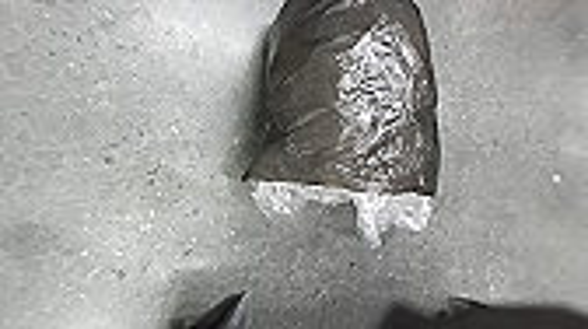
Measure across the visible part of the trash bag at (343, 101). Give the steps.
Actual size ≈ 23.5 cm
Opposite edges: (264, 101), (435, 101)
Size in the image = 435 - 264 = 171 px
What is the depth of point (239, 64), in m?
0.559
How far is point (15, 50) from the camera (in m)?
0.439
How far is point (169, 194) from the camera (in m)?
0.519
